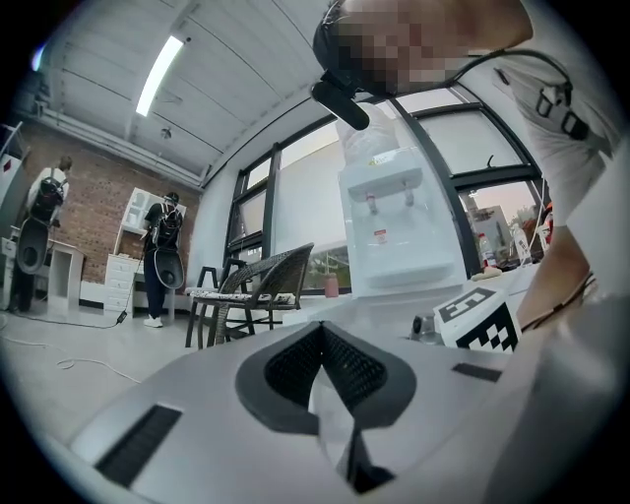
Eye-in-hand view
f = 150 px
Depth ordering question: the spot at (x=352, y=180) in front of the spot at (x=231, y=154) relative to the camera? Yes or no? Yes.
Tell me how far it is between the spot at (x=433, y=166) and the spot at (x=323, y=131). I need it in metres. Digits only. 1.41
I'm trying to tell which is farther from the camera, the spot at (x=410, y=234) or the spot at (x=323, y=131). spot at (x=323, y=131)
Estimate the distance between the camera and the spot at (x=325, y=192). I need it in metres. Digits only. 1.34
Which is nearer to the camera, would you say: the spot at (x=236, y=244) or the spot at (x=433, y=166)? spot at (x=433, y=166)
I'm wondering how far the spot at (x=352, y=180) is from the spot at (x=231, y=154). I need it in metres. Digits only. 2.53
